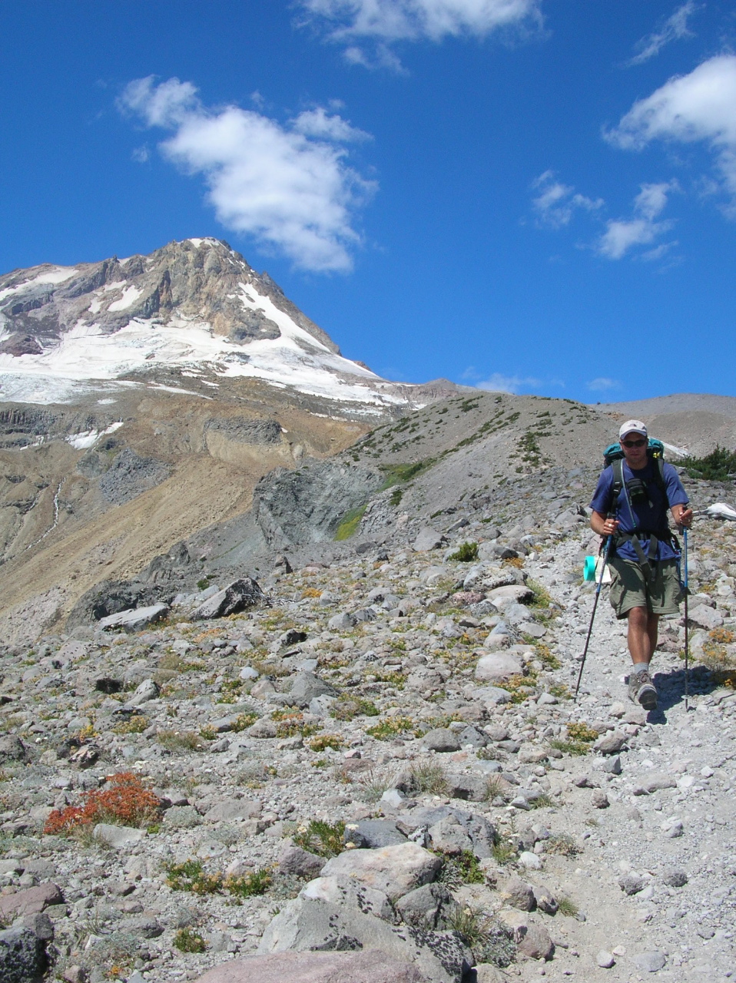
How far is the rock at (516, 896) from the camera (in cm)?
348.0
